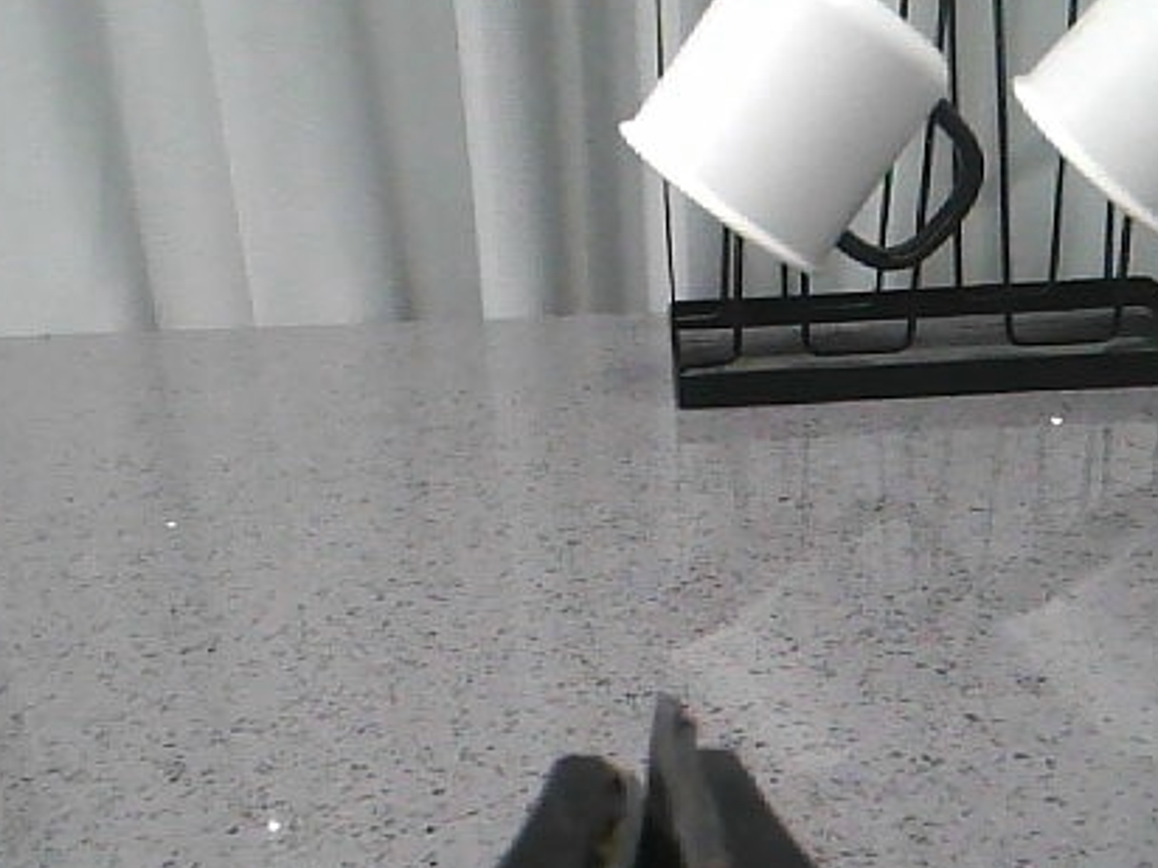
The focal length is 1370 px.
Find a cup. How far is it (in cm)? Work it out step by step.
Location: (794, 94)
Edge pixels: (746, 236), (900, 18)
Size in the image = sqrt((900 - 746)^2 + (236 - 18)^2) = 267 px
True size: about 8.7 cm
Distance from the camera = focal length * true size / size in the image = 1370 * 8.7 / 267 = 44.6 cm
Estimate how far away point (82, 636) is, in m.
0.380
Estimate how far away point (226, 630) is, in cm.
37.8
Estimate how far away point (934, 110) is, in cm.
50.2
